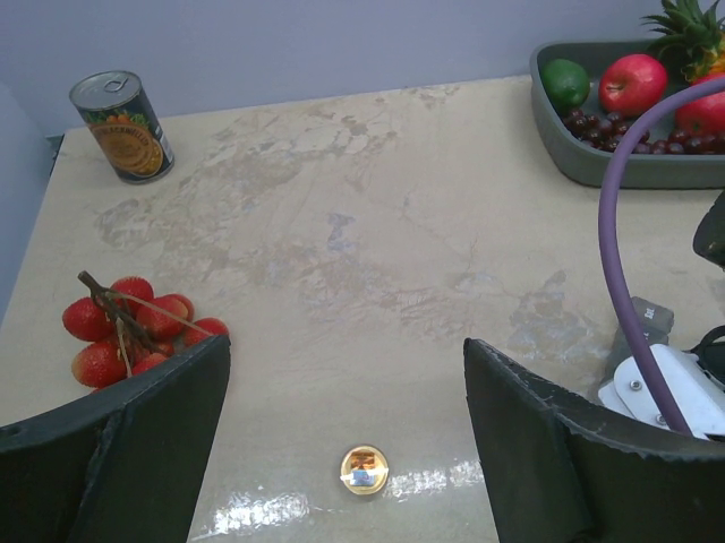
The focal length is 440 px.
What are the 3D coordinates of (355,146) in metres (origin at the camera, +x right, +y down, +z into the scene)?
(-0.019, -0.170, 0.584)

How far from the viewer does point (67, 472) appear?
0.219ft

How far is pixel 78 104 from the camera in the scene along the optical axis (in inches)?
18.27

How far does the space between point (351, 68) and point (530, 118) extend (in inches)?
10.34

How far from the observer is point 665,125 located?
595mm

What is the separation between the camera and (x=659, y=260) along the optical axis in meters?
0.472

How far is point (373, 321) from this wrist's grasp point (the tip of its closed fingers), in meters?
0.285

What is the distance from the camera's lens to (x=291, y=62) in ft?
1.979

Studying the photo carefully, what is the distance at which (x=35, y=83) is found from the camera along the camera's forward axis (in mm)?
562

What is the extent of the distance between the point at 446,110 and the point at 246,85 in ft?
0.936

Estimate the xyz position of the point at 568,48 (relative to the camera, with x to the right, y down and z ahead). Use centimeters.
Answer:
(27.9, -32.0, 61.4)

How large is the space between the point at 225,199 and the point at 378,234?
0.626 feet

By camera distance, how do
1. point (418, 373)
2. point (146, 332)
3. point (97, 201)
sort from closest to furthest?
point (146, 332)
point (418, 373)
point (97, 201)

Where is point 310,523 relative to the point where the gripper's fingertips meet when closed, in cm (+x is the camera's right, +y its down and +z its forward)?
(-3.6, 16.4, 18.4)

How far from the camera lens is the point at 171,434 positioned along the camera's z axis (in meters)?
0.103

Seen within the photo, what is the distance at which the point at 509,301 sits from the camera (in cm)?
44.4

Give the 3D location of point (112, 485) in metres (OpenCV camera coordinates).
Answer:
(-0.047, 0.038, 0.079)

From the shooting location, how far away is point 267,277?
46.3 cm

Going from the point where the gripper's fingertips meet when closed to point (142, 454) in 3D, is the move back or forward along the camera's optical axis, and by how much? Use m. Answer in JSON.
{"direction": "back", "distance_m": 0.059}

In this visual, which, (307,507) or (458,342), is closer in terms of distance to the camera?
(307,507)

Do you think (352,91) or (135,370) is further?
(352,91)

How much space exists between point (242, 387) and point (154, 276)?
0.166 meters

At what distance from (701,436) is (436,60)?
0.589 meters

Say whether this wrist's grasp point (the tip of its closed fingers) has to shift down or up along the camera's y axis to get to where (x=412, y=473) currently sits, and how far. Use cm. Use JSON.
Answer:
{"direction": "down", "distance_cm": 13.4}

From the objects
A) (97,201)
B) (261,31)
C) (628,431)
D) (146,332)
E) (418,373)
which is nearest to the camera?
(628,431)

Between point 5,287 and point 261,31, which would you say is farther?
point 261,31
